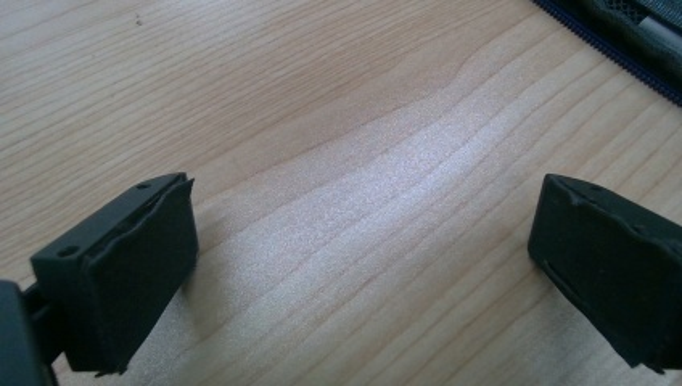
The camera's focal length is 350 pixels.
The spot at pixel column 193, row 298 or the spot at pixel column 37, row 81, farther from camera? spot at pixel column 37, row 81
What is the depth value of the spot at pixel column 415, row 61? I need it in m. 0.124
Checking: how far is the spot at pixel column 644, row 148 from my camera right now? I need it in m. 0.111
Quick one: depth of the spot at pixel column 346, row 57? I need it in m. 0.124
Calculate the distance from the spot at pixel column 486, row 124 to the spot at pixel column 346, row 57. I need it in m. 0.054
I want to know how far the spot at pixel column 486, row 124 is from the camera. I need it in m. 0.114
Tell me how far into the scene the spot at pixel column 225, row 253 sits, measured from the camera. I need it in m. 0.097
